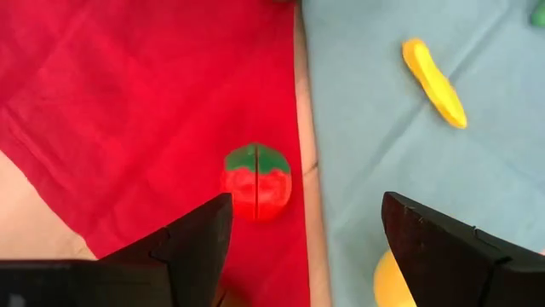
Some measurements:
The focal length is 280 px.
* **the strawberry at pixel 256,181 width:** 3.8 centimeters.
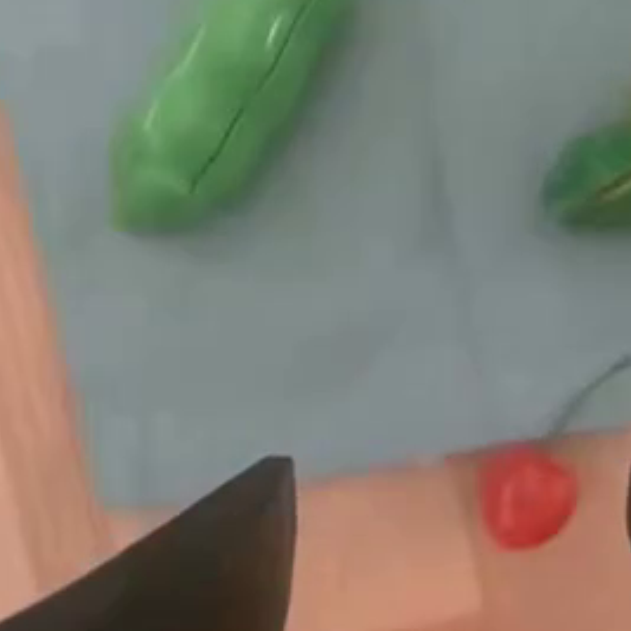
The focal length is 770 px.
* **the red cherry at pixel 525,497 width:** 2.4 centimeters.
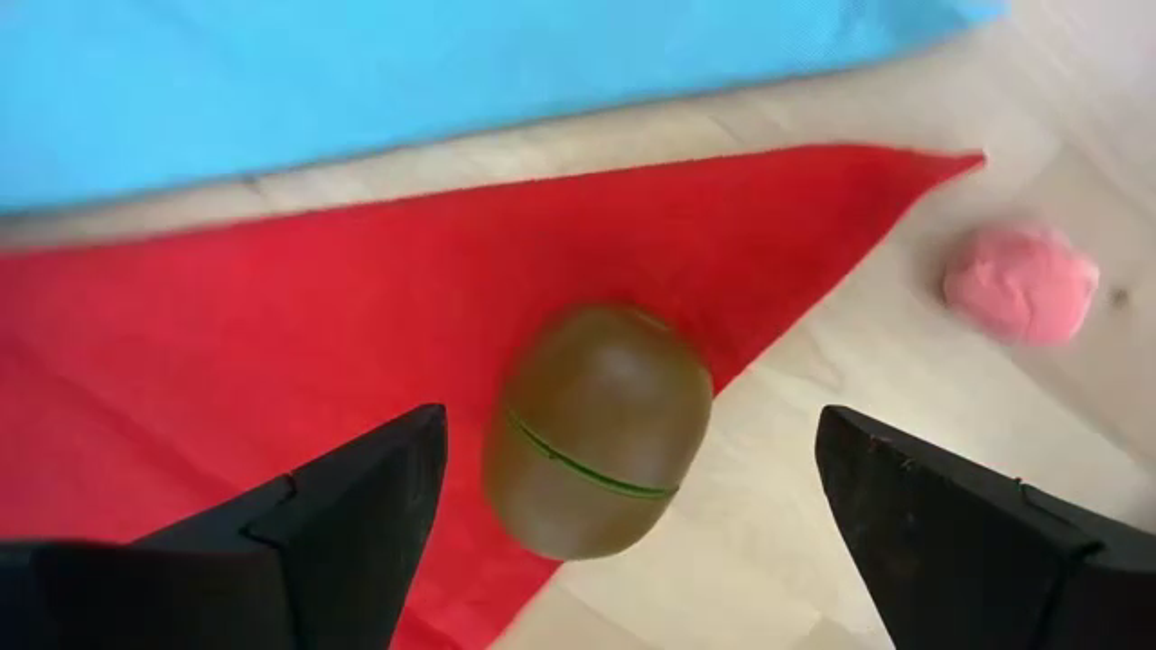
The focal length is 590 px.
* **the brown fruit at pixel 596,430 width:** 4.6 centimeters.
